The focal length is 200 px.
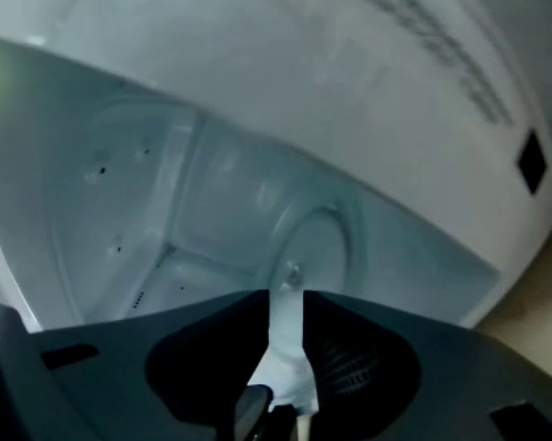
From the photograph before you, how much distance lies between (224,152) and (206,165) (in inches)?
1.25

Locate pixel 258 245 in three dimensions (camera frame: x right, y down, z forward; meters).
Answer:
(-0.027, 0.040, 0.315)

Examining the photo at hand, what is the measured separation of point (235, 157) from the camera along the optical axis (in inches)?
9.65

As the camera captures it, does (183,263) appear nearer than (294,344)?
No

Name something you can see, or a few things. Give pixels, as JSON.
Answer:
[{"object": "plate", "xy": [323, 241]}]

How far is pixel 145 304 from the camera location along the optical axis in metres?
0.243

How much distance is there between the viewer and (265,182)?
0.262 m

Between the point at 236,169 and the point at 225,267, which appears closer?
the point at 236,169

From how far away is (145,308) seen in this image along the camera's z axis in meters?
0.239

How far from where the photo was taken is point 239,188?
268 mm

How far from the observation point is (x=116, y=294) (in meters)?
0.190

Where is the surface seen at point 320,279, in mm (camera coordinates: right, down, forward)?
(39, 53, 174)

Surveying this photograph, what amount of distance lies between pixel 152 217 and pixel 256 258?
168 millimetres

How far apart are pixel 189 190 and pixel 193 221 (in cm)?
5.2

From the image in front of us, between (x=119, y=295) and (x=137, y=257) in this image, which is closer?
(x=119, y=295)

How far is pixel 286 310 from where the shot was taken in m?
0.208

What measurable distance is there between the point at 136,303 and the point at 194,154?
0.215 meters

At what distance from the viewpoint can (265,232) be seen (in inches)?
11.85
